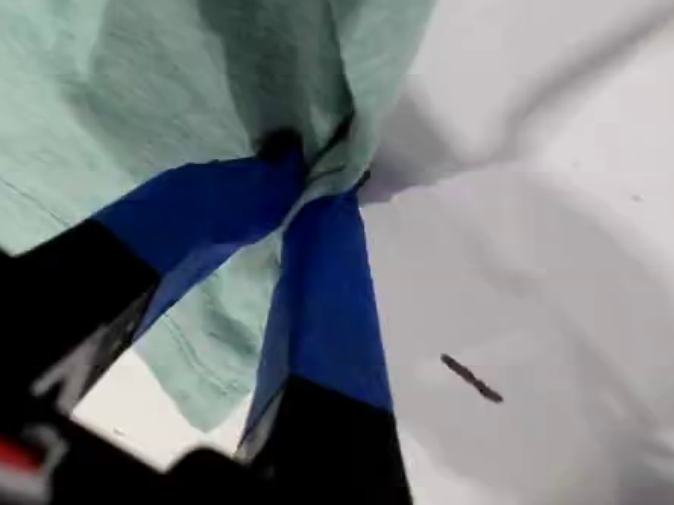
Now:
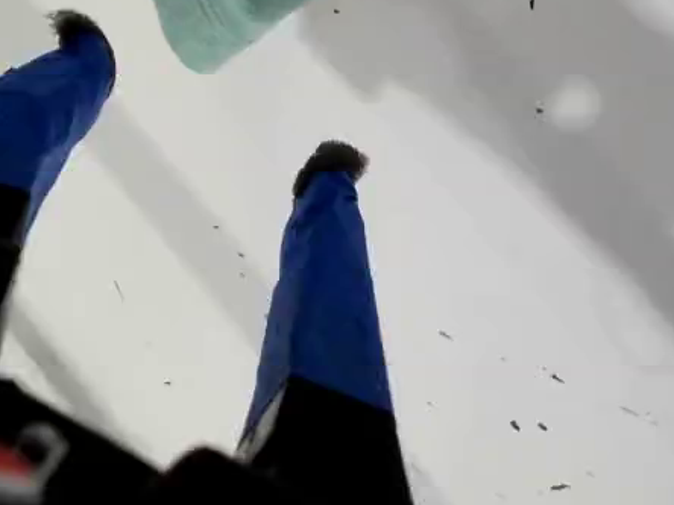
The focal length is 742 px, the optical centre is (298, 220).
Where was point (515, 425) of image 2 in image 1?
hidden
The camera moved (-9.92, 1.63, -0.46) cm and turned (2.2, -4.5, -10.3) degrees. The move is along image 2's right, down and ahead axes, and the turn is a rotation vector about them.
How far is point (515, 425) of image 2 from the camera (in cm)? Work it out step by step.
Match in image 1: hidden, so can't triangulate
Depth by eye ≈ 25.9 cm
